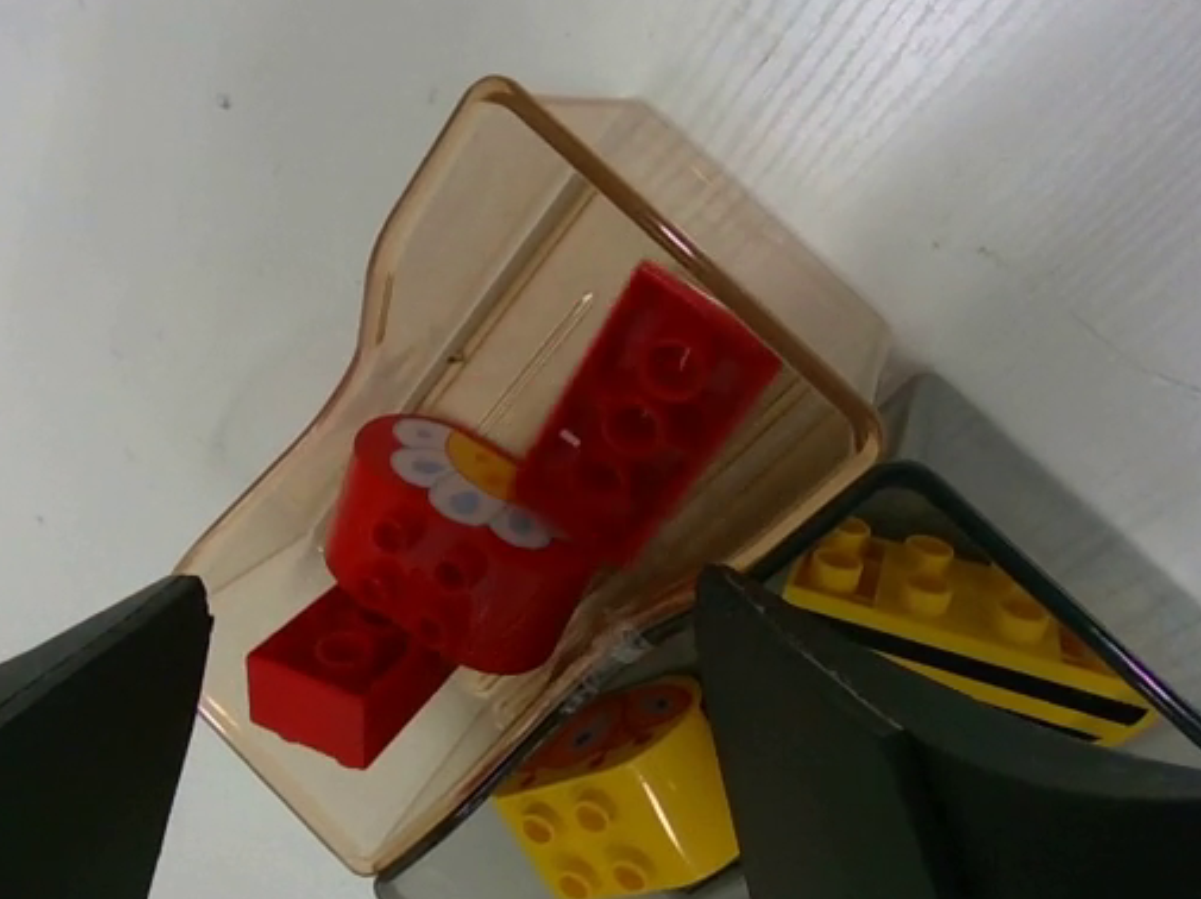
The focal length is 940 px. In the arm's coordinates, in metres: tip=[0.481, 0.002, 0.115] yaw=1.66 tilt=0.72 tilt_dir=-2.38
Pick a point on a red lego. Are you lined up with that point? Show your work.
Red lego: pixel (676, 372)
Going straight down, the gripper lands at: (579, 487)
Error right in the picture ≈ 0.019 m
Error up in the picture ≈ 0.026 m
Picture right, in the arm's axes = (cos(yaw), sin(yaw)) = (cos(1.66), sin(1.66)) = (-0.089, 0.996)
Picture up, in the arm's axes = (-sin(yaw), cos(yaw)) = (-0.996, -0.089)
Move = error right × picture right + error up × picture up = 0.019 × (-0.089, 0.996) + 0.026 × (-0.996, -0.089) = (-0.028, 0.017) m
Target = tip + move = (0.481, 0.002) + (-0.028, 0.017) = (0.453, 0.019) m
Distance to move = √((-0.028)² + 0.017²) = 0.033 m
Lined up (within 0.02 m)? 0.033 ≥ 0.02, so no
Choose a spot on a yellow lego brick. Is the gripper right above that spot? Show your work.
Yellow lego brick: pixel (617, 812)
Going straight down, the gripper lands at: (579, 487)
Error right in the picture ≈ 0.013 m
Error up in the picture ≈ -0.072 m
Picture right, in the arm's axes = (cos(yaw), sin(yaw)) = (cos(1.66), sin(1.66)) = (-0.089, 0.996)
Picture up, in the arm's axes = (-sin(yaw), cos(yaw)) = (-0.996, -0.089)
Move = error right × picture right + error up × picture up = 0.013 × (-0.089, 0.996) + (-0.072) × (-0.996, -0.089) = (0.071, 0.019) m
Target = tip + move = (0.481, 0.002) + (0.071, 0.019) = (0.552, 0.021) m
Distance to move = √(0.071² + 0.019²) = 0.073 m
Lined up (within 0.02 m)? 0.073 ≥ 0.02, so no
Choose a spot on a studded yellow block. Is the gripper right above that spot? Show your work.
Studded yellow block: pixel (950, 617)
Going straight down, the gripper lands at: (579, 487)
Error right in the picture ≈ 0.071 m
Error up in the picture ≈ -0.015 m
Picture right, in the arm's axes = (cos(yaw), sin(yaw)) = (cos(1.66), sin(1.66)) = (-0.089, 0.996)
Picture up, in the arm's axes = (-sin(yaw), cos(yaw)) = (-0.996, -0.089)
Move = error right × picture right + error up × picture up = 0.071 × (-0.089, 0.996) + (-0.015) × (-0.996, -0.089) = (0.009, 0.072) m
Target = tip + move = (0.481, 0.002) + (0.009, 0.072) = (0.490, 0.074) m
Distance to move = √(0.009² + 0.072²) = 0.073 m
Lined up (within 0.02 m)? 0.073 ≥ 0.02, so no
